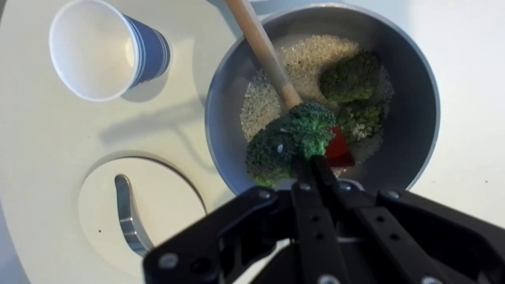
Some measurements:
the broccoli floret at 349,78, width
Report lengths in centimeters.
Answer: about 6.5 centimeters
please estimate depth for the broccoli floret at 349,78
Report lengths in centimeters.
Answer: about 31.0 centimeters
